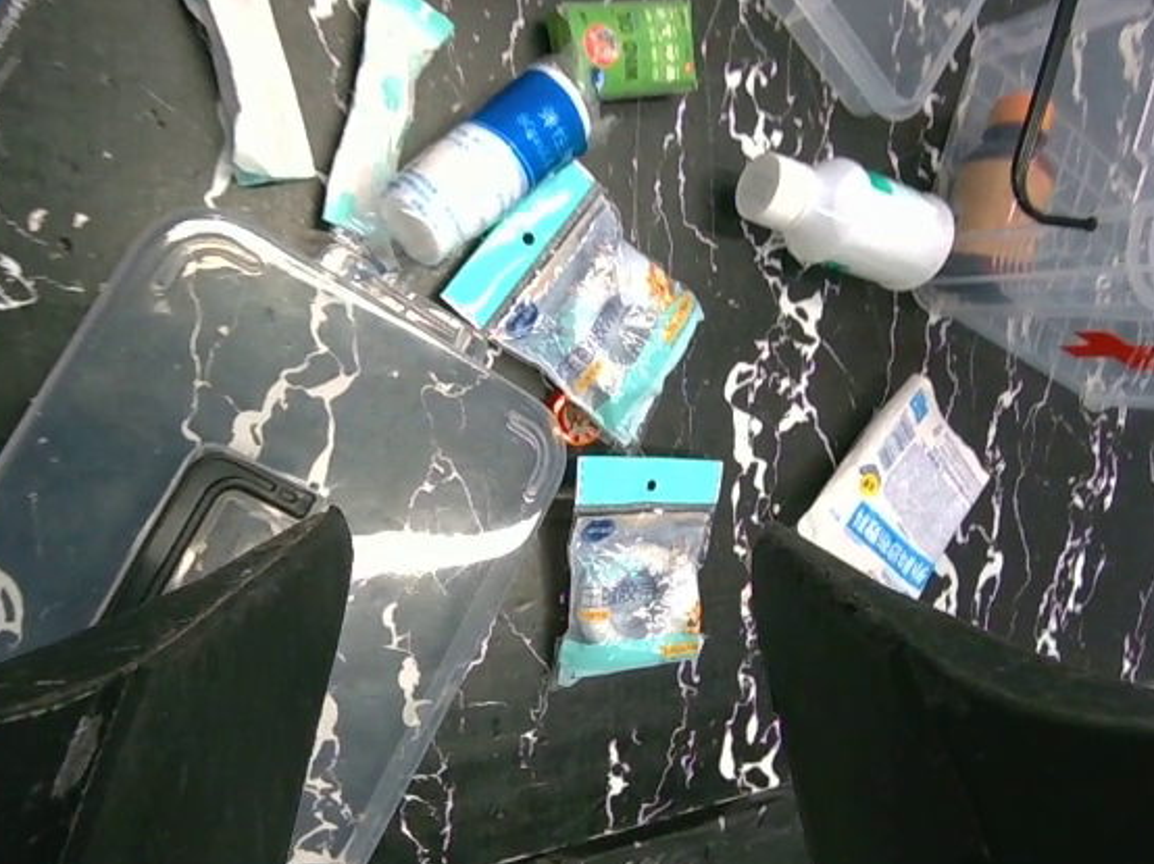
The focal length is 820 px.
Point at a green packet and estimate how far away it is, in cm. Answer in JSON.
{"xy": [638, 44], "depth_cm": 31.1}
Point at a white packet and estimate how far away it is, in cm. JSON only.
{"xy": [907, 486], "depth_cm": 41.2}
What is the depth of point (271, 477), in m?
0.26
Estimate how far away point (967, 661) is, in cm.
8.3
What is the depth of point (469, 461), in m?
0.32
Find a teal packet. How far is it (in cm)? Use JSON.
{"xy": [642, 506], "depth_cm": 34.3}
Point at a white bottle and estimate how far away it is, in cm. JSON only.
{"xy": [846, 219], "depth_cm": 34.4}
